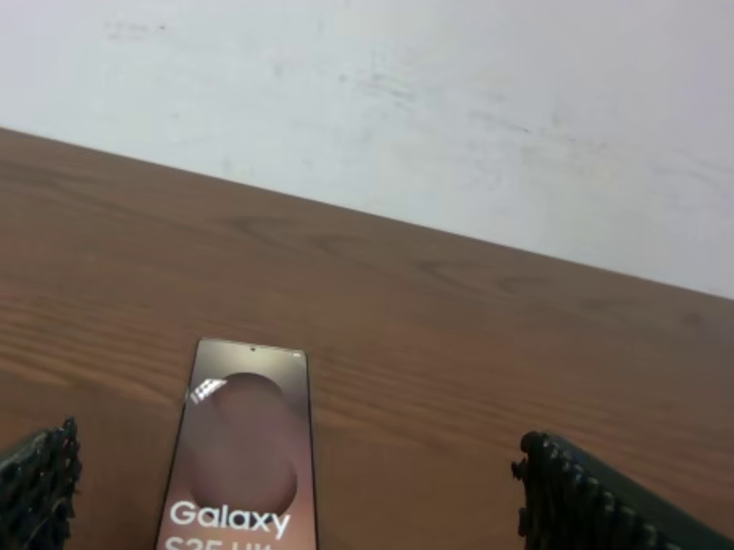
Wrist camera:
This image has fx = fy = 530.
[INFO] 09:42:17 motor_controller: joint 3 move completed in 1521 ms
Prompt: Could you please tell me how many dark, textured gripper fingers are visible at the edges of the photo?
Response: There are two dark, textured gripper fingers visible.

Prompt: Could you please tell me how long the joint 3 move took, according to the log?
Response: The joint 3 move took 1521 ms.

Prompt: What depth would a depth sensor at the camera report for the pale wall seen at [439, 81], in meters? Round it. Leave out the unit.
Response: 0.56

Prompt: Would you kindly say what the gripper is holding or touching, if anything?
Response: The gripper does not appear to be holding or touching anything.

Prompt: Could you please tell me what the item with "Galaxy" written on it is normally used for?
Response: Making calls and using apps

